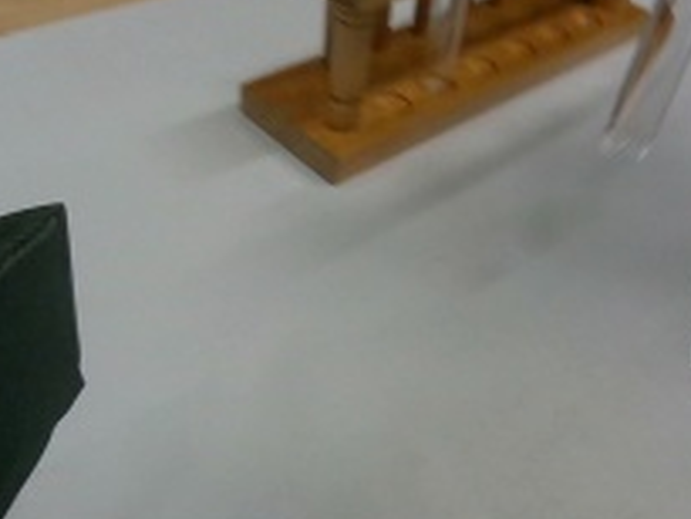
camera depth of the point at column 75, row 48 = 36.2 centimeters.
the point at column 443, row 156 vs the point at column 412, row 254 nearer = The point at column 412, row 254.
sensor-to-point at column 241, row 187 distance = 29.6 centimeters.
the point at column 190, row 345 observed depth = 23.9 centimeters.
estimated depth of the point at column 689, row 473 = 22.3 centimeters.
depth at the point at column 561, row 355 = 25.0 centimeters.
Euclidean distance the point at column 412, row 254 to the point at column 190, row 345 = 9.0 centimeters.
